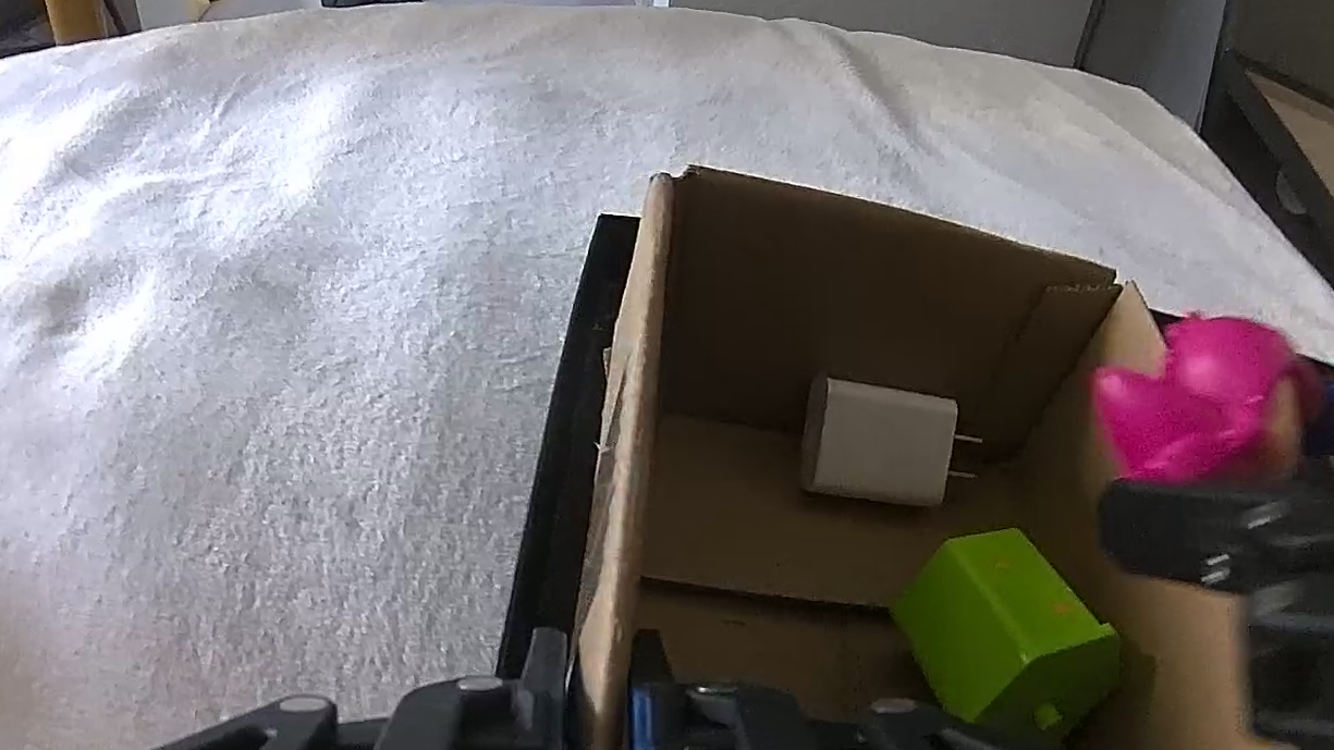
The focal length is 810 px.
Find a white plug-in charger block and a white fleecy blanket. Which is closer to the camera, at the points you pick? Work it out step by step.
White plug-in charger block: pixel (878, 440), depth ≈ 24.0 cm
White fleecy blanket: pixel (228, 296), depth ≈ 33.2 cm
Compare the depths: 24.0 < 33.2
Closer to the camera: white plug-in charger block
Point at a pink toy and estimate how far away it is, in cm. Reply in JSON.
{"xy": [1191, 400], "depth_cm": 12.6}
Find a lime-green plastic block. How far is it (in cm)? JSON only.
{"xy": [1006, 628], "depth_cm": 17.6}
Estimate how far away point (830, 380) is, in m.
0.242
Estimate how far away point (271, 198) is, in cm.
39.7
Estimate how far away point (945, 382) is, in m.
0.246
